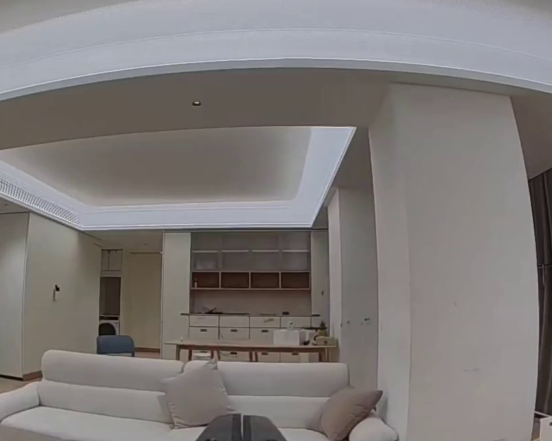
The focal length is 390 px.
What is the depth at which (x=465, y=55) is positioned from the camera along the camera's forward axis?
6.672 ft

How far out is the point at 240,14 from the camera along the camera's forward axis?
1961 millimetres

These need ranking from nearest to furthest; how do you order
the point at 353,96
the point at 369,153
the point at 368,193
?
the point at 353,96, the point at 369,153, the point at 368,193

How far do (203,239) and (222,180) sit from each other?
1.454 metres

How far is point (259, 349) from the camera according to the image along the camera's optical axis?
12.568 feet

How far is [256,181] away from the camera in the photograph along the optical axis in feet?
15.784

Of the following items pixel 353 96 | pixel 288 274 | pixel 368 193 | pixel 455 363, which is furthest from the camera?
pixel 288 274

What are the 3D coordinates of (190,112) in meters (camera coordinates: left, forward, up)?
(0.546, 2.437, 0.712)

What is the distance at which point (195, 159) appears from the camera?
403.6cm

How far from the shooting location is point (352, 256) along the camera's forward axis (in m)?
3.967

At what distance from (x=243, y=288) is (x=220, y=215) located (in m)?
1.146

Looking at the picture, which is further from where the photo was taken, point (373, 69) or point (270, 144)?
point (270, 144)

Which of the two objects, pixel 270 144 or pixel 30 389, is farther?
pixel 270 144

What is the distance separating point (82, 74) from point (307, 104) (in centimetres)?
136.4

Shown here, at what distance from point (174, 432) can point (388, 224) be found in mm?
1826

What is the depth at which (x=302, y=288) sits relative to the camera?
569.5cm

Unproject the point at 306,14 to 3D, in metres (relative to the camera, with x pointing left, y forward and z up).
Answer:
(-0.189, 1.984, 1.151)

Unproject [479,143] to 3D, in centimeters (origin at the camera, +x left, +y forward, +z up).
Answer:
(-116.8, 203.0, 45.8)

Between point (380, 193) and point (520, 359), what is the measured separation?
50.92 inches

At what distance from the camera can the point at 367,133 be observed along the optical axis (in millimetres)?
2785

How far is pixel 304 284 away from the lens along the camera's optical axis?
572.1 centimetres

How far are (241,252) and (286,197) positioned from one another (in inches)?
42.37

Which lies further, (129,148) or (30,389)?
(129,148)
